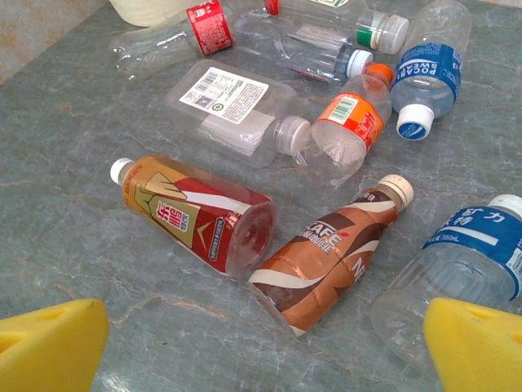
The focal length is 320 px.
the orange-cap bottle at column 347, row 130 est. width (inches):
2.2
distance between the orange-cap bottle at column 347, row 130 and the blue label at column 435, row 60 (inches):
4.4
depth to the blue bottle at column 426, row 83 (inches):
11.7
